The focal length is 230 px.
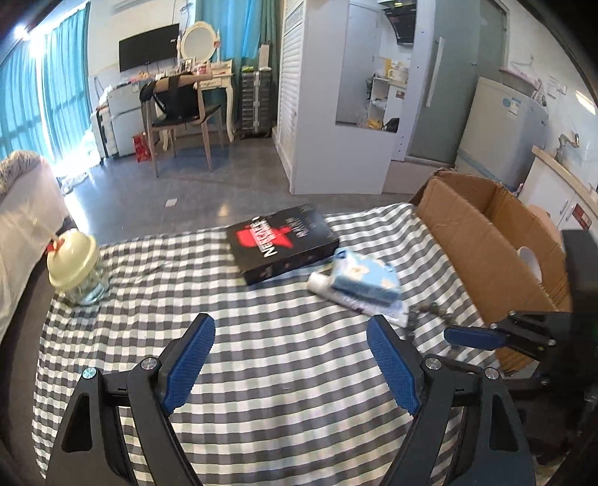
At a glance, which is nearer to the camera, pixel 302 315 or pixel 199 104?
pixel 302 315

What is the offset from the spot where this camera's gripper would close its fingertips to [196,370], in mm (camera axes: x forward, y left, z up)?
(-47, 39, -14)

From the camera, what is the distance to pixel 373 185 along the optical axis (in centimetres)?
138.9

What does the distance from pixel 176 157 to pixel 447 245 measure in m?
2.13

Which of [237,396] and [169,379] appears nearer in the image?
[169,379]

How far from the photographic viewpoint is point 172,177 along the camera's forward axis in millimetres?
1496

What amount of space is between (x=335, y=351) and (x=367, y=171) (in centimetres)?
133.0

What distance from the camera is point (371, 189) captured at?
1408 millimetres

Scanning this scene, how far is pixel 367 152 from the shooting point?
119.6 cm

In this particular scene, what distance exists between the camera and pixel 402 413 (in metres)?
0.15

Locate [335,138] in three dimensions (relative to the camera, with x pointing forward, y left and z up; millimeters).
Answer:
(1117, -246, 638)

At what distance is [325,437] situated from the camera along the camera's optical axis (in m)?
0.14

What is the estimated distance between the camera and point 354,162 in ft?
4.08

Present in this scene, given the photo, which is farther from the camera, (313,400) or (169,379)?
(313,400)

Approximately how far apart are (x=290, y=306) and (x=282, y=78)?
1.74m

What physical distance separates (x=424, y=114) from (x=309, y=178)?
0.89 meters

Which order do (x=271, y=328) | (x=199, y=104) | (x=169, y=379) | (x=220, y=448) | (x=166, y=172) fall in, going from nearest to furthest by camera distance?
1. (x=169, y=379)
2. (x=220, y=448)
3. (x=271, y=328)
4. (x=199, y=104)
5. (x=166, y=172)

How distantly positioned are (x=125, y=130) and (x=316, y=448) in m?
2.76

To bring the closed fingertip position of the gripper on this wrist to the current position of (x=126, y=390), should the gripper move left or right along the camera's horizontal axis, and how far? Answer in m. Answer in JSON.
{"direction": "left", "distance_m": 0.057}

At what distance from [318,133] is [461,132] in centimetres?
111.9

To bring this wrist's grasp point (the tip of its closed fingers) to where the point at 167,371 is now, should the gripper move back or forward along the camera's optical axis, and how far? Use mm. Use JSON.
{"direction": "back", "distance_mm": 65}

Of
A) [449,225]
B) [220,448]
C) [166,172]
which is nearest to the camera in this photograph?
[220,448]

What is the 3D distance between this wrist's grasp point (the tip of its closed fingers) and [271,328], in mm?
93

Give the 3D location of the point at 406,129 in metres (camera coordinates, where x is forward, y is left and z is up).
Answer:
(1.143, -0.725, 0.786)

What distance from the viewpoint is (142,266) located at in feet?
0.83

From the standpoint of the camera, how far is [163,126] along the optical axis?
3.959 ft

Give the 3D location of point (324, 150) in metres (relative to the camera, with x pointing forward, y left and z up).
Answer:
(1.167, -0.191, 0.583)
